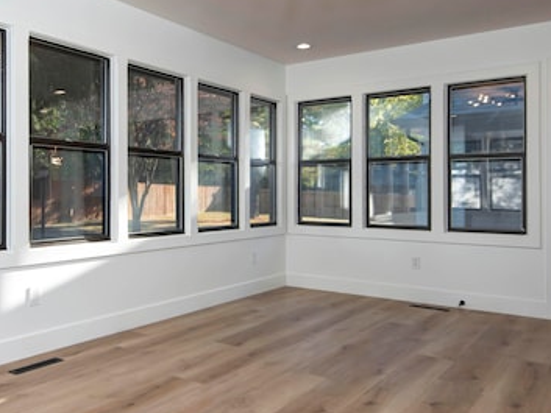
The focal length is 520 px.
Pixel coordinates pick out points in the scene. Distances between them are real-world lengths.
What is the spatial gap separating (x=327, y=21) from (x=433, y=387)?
10.5 ft

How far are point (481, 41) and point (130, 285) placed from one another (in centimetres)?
417

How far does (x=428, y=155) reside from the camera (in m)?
5.83

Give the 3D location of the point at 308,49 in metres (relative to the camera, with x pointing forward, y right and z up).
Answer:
(5.82, 0.34, 1.73)

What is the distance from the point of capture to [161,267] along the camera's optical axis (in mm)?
4695

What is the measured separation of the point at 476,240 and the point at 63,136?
13.4 feet

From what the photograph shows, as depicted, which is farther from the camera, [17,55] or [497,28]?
[497,28]

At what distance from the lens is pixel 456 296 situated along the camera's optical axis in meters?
5.69

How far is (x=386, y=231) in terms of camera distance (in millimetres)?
6019

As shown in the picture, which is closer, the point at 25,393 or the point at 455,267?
the point at 25,393

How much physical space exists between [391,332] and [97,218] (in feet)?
8.56

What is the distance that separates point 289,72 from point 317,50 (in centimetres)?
72

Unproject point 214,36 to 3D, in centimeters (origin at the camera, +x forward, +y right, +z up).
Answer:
(525, -63, 173)

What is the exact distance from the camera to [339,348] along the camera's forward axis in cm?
409

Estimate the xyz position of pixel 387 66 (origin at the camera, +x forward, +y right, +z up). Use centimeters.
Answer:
(598, 120, 155)

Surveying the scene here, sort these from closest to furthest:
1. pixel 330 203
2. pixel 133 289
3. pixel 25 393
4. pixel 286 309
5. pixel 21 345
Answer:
pixel 25 393, pixel 21 345, pixel 133 289, pixel 286 309, pixel 330 203

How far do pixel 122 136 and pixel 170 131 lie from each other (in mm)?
778

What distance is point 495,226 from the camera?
5.57 metres

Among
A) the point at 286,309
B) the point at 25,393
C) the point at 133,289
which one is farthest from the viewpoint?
the point at 286,309

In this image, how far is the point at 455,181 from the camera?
576 cm

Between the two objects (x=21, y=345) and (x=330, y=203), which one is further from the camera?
(x=330, y=203)

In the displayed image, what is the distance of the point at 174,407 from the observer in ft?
9.36

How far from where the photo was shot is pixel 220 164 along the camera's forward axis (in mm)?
5611
